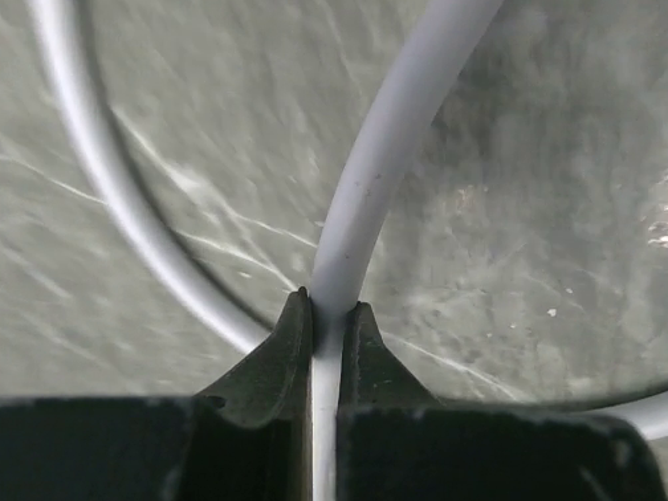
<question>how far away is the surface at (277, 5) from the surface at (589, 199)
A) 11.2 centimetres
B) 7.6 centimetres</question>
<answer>A</answer>
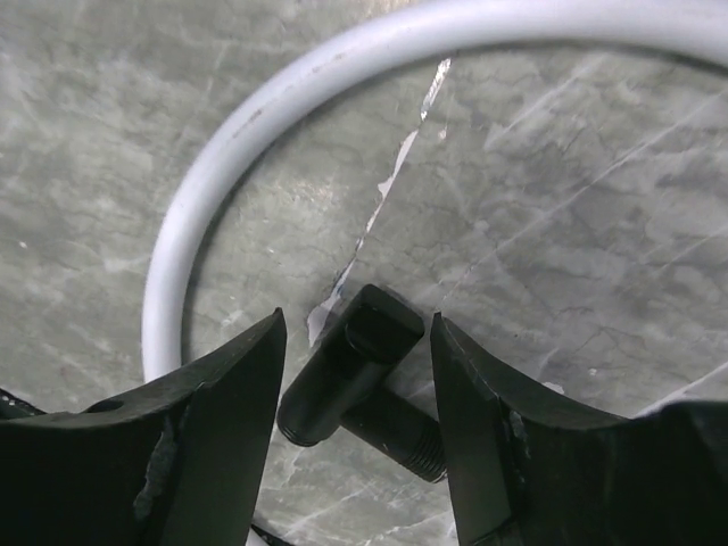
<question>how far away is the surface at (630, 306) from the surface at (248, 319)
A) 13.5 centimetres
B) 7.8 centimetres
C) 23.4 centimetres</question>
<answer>A</answer>
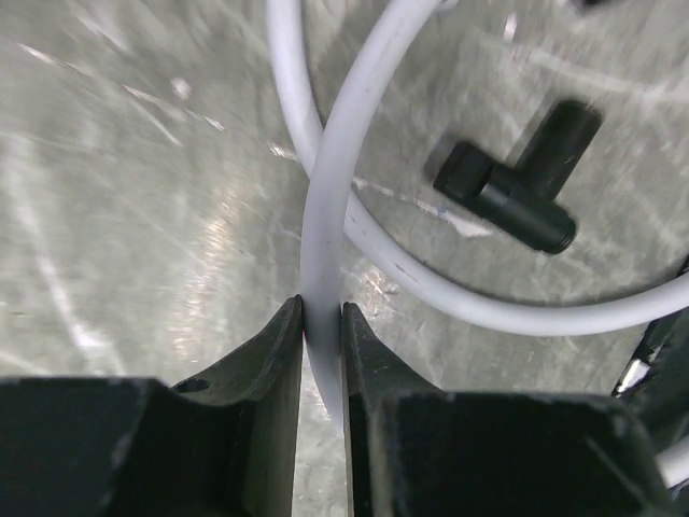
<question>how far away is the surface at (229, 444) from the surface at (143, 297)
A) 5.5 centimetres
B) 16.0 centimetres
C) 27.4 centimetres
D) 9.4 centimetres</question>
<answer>B</answer>
